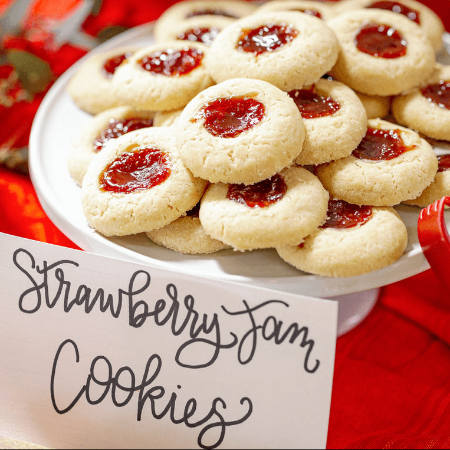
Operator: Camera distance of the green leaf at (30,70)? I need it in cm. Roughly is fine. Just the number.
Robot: 52
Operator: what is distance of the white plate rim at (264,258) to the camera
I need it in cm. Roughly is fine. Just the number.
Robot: 37
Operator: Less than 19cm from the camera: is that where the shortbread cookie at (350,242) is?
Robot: No.
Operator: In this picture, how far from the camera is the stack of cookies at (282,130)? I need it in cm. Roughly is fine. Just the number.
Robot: 36
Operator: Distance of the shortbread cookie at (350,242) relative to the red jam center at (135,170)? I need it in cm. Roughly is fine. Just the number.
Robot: 10
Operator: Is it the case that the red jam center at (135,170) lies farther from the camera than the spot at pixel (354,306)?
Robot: No.
